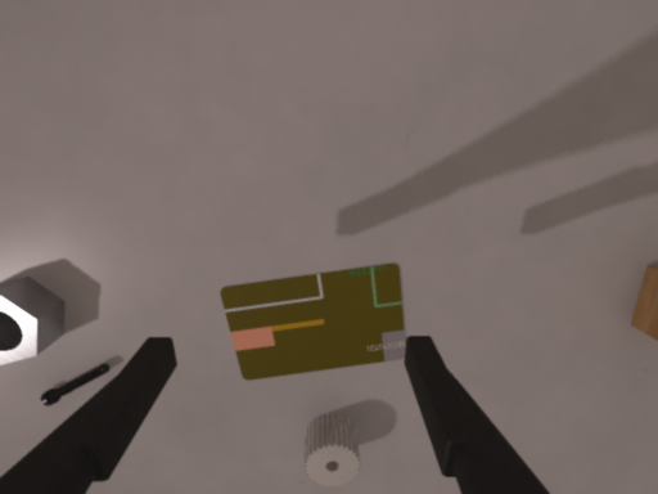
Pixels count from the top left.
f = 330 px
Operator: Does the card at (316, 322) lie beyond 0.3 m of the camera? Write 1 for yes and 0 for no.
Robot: 0
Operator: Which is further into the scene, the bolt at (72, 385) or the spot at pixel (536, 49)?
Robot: It would be the bolt at (72, 385).
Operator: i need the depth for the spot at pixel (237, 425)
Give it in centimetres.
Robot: Roughly 18.4 cm.
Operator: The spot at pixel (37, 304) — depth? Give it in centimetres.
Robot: About 14.7 cm.
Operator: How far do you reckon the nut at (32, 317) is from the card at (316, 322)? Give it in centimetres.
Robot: They're about 12.2 cm apart.
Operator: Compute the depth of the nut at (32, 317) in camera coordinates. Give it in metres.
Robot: 0.141 m or so.
